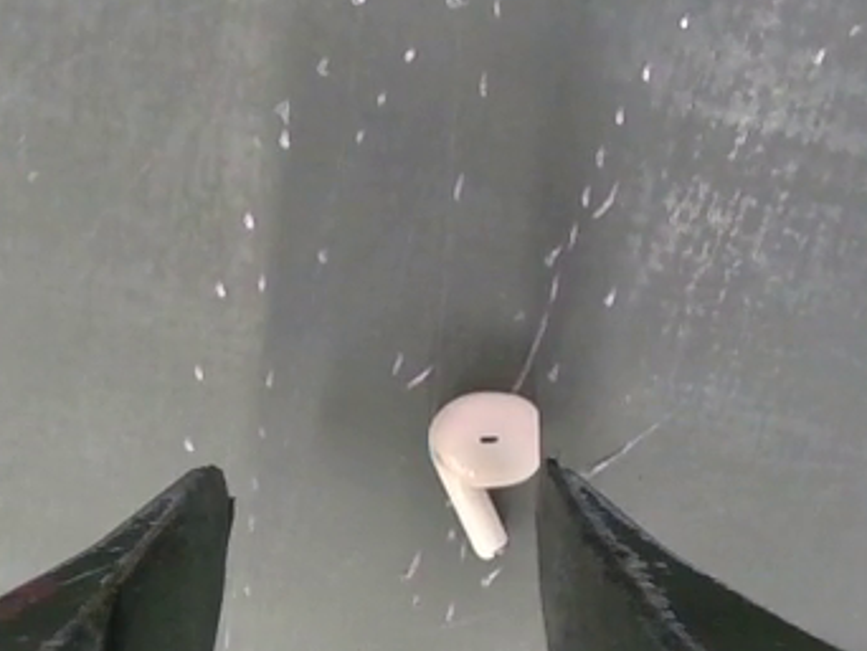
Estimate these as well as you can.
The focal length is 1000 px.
(1) How far to go forward till I'm level with the pale earbud? No need to be exact. Tell me briefly.
Solution: Looks like 1cm.
(2) Sighting down the gripper, is the pale earbud within 3cm of that line? True or false?
Solution: True
